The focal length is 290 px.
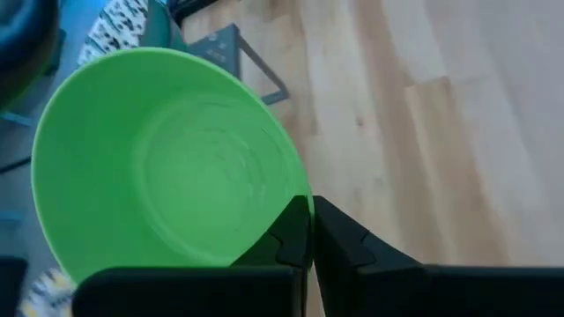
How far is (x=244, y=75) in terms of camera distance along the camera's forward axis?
448 mm

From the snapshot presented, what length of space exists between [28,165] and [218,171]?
10.103 ft

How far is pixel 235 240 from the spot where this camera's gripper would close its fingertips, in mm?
59

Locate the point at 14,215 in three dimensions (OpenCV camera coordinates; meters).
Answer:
(-2.147, 0.431, 2.250)

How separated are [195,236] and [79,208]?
0.188 feet

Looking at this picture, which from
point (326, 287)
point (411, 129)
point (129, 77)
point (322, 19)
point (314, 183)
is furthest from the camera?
point (322, 19)

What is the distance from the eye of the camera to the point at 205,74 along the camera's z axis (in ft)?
0.372

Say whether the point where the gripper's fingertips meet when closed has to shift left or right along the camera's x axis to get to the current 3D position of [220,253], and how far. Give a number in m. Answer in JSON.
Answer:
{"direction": "left", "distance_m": 0.044}

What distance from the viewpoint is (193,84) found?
0.417 ft

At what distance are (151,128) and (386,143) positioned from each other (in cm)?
25.2

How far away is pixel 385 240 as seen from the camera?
293 mm

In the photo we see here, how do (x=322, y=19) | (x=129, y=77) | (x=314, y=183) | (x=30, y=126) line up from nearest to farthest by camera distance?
(x=129, y=77), (x=314, y=183), (x=322, y=19), (x=30, y=126)

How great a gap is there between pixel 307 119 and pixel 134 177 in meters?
0.254

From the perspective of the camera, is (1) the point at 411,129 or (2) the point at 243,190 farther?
(1) the point at 411,129

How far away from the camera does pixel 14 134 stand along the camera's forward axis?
264.4 centimetres

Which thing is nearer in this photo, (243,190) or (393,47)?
(243,190)

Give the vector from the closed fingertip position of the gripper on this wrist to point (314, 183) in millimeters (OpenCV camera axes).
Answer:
(26, 8, 237)

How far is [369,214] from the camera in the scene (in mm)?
308

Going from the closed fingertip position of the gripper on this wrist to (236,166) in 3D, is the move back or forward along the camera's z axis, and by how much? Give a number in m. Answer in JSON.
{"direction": "forward", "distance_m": 0.037}

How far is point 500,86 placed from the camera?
0.284 m

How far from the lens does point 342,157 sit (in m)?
0.339

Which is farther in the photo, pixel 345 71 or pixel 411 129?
pixel 345 71

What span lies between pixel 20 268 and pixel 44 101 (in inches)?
56.91

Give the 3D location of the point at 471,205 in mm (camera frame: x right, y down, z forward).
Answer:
(177, 42, 268)

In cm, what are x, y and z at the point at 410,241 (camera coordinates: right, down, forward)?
(12.6, 8.0, 28.3)

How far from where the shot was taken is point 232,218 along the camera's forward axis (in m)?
0.152
